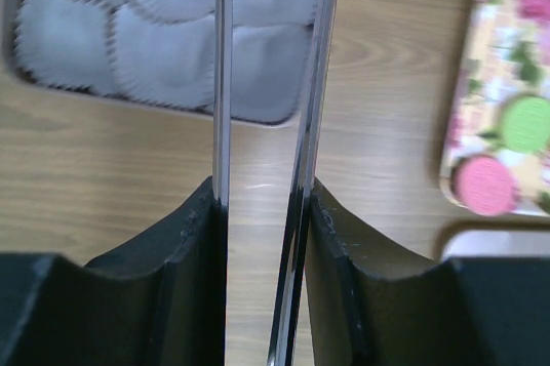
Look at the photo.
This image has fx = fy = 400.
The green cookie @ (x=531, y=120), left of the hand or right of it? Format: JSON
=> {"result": "right"}
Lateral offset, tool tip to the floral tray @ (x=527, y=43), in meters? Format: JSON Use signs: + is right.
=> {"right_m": 0.198}
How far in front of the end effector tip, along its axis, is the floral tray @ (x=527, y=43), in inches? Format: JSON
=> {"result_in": 6.3}
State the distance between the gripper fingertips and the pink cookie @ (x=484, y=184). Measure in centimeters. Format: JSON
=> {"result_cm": 23.0}
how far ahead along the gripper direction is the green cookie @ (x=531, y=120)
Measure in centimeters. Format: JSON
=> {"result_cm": 11.9}
